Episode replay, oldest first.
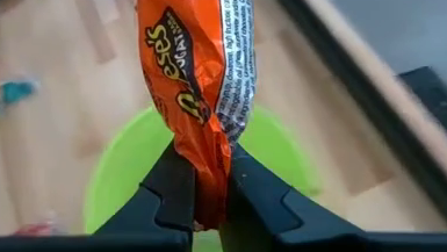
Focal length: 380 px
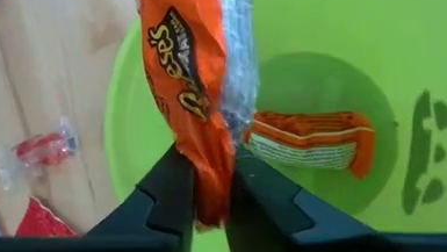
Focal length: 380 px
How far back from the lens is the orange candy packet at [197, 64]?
0.082 meters
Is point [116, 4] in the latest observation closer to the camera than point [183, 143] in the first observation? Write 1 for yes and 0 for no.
0
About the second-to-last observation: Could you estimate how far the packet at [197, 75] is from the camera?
0.085 meters
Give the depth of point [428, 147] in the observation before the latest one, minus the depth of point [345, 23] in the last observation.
0.117 meters
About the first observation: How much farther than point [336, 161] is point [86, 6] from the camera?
0.124 meters
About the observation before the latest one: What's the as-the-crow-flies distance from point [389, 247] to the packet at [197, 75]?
0.056 meters
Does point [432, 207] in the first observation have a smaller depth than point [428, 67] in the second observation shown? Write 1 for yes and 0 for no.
0
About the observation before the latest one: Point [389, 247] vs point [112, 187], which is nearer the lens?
point [389, 247]
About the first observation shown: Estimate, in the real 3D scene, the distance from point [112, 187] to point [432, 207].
0.243 meters
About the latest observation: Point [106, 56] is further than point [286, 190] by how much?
0.211 meters
